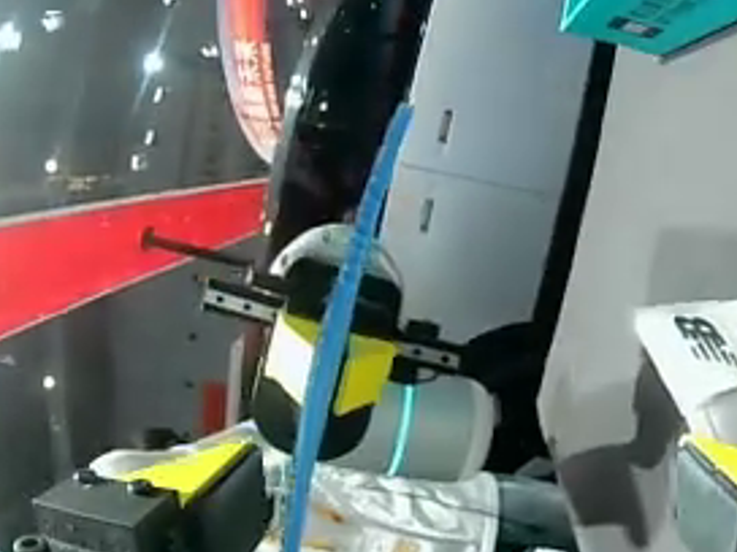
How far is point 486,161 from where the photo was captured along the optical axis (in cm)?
260.0

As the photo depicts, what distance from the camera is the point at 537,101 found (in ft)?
8.231

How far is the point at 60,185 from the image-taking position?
15.146ft

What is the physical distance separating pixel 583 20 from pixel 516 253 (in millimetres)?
2141

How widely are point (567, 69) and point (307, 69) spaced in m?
1.269

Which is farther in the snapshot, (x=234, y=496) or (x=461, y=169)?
(x=461, y=169)

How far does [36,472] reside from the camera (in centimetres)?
493.1

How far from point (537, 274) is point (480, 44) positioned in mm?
1136

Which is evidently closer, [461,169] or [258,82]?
[461,169]

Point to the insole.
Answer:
[337,336]

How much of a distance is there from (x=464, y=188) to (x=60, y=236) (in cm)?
373.8

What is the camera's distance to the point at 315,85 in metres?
2.737

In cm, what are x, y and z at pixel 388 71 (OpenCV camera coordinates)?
(7.8, -98.4, 265.4)

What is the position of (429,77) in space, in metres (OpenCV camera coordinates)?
(0.268, -0.934, 2.574)

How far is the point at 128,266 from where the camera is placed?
5.225 m

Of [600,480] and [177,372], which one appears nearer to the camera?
[600,480]

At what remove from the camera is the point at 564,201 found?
2579mm

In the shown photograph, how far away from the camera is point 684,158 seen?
53.2 cm
